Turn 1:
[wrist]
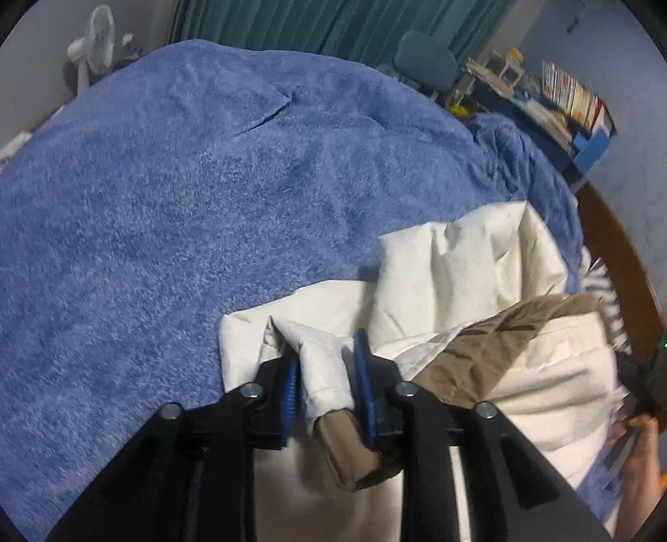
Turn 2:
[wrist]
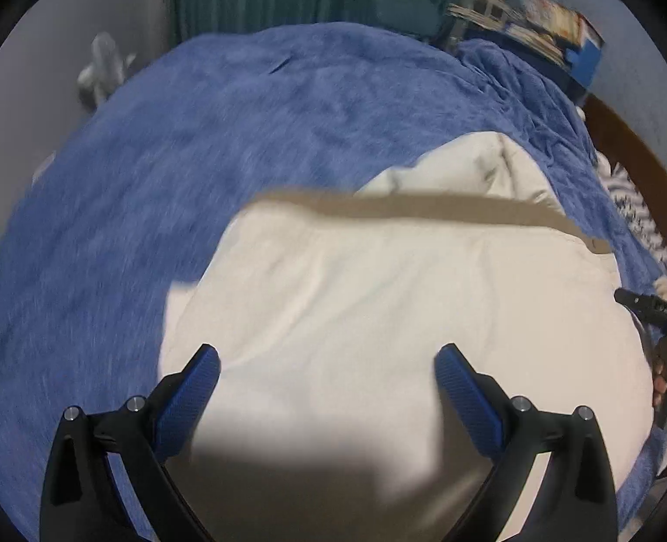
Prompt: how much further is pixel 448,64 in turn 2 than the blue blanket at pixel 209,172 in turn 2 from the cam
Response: Around 0.322 m

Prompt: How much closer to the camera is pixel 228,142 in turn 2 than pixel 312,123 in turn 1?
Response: 0.135 m

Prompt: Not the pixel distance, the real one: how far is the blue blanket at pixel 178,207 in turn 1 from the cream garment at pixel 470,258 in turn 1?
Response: Around 0.286 m

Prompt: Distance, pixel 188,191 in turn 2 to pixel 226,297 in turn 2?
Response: Around 0.182 m

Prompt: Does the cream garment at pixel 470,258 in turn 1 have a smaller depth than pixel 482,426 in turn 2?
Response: No

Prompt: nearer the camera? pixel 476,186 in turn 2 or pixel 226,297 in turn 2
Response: Pixel 226,297 in turn 2

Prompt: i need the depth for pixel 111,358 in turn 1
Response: Around 0.142 m

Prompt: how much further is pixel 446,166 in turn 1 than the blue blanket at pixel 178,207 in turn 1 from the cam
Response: Around 0.312 m

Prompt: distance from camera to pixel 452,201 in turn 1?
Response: Around 0.492 m

